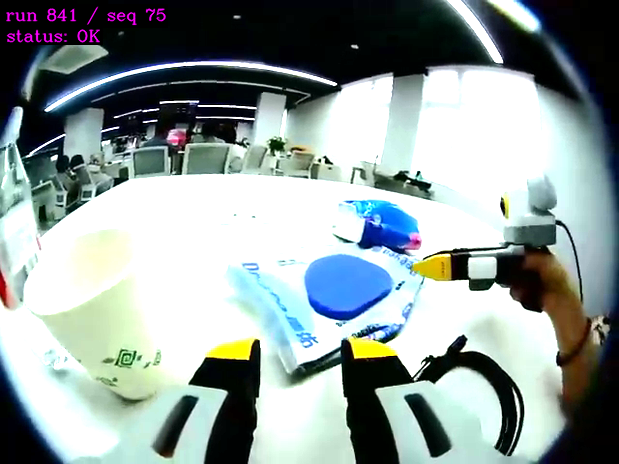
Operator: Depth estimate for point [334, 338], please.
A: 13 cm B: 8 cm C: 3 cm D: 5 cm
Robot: A: 13 cm
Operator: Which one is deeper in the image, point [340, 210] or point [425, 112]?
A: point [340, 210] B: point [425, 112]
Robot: B: point [425, 112]
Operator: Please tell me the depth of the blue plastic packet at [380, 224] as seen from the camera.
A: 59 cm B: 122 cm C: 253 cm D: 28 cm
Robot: D: 28 cm
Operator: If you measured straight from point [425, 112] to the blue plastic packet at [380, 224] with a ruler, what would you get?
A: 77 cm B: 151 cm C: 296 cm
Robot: C: 296 cm
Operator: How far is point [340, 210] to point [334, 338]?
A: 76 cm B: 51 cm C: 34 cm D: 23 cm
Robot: D: 23 cm
